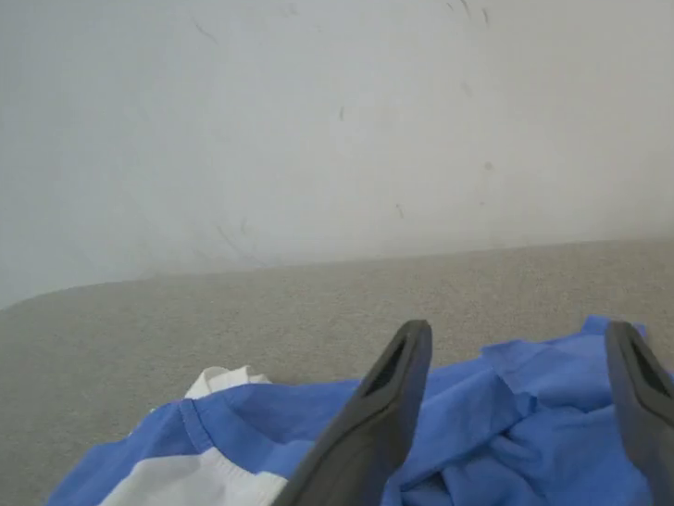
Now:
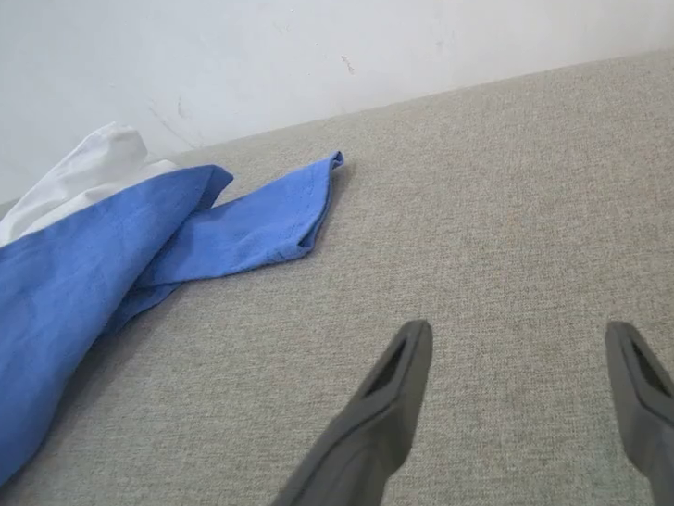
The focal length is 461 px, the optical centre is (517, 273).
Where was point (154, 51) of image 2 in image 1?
[232, 180]
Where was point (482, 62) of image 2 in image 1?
[516, 221]
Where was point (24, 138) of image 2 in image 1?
[92, 231]
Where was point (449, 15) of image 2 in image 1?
[493, 183]
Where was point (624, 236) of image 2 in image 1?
hidden
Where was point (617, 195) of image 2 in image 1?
hidden
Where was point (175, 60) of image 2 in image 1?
[249, 190]
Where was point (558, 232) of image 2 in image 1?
hidden
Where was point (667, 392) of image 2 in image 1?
on the gripper
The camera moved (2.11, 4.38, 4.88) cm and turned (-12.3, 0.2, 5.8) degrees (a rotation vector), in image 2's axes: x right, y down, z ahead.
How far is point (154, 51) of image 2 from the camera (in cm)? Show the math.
Match in image 1: (232, 180)
Lens distortion: too large to triangulate
Depth by eye ≈ 49.3 cm
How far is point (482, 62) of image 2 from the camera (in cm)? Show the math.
Match in image 1: (516, 221)
Lens distortion: small
Without the rotation = (516, 221) rotated by (12.3, -0.2, -5.8) degrees = (504, 117)
Shift in y = 117 - 62 = 55 px
Pixels from centre = 117 - 273 = -156 px
Depth = (focal length × move down - pixels from centre × move ahead) / shift = (461 × 4.38 - (-156) × 4.88) / 55 = (2019.18 - (-761.28)) / 55 = 2780.46 / 55 = 50.6 cm
